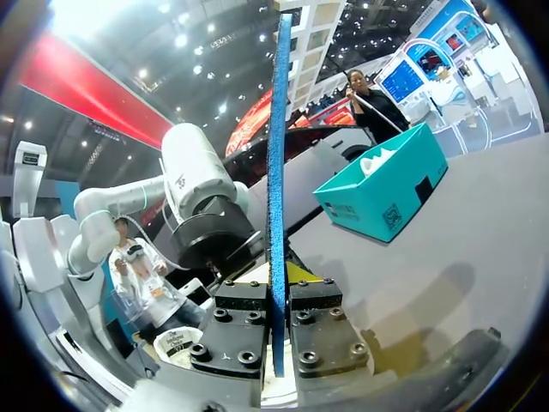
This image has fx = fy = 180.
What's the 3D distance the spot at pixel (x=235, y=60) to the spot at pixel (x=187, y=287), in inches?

245.8 in

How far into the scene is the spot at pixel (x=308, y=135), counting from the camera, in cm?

263.2 cm

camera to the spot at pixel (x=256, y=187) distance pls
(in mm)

2556 mm

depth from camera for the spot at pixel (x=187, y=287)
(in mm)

1902 mm

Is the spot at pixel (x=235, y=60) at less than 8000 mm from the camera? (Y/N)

Y

